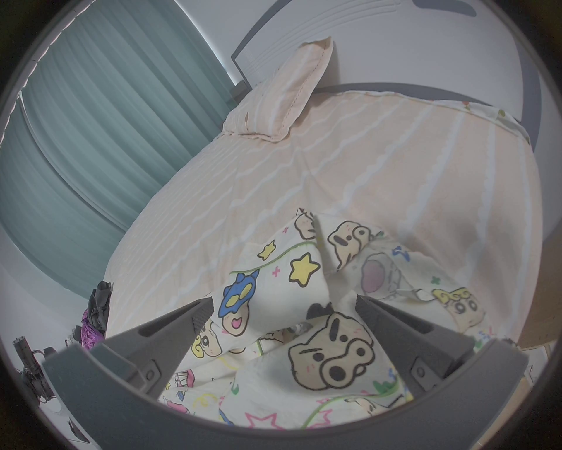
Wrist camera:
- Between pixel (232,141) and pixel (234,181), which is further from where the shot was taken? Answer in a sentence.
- Pixel (232,141) is farther.
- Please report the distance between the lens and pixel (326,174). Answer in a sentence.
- Pixel (326,174) sits about 21.4 cm away.
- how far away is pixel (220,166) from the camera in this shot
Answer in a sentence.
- It's about 46.0 cm away.
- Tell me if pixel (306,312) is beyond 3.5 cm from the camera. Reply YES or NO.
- YES
